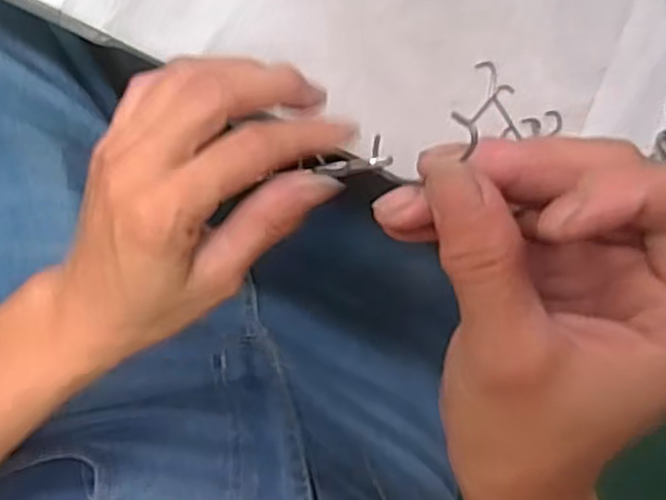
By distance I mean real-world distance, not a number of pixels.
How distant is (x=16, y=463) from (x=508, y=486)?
0.258 m

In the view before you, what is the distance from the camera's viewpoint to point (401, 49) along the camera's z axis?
365 mm

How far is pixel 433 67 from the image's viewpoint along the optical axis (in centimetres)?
37.4

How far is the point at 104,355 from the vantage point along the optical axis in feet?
0.861

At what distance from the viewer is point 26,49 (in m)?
0.445

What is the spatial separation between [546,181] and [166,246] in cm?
11.3

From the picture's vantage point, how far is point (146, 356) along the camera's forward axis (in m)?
0.402

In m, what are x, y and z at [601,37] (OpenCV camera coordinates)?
(0.126, -0.107, 0.396)

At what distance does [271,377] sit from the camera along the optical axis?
1.302ft

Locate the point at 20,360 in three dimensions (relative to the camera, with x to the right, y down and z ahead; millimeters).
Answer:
(-123, 44, 259)

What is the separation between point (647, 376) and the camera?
0.663 feet

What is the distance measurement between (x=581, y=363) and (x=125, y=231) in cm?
13.9

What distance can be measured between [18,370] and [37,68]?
264 mm

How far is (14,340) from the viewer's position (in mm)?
261

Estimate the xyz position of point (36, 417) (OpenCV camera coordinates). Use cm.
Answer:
(-11.7, 6.6, 26.1)

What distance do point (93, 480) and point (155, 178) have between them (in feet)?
0.570

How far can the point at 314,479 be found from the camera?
13.92 inches
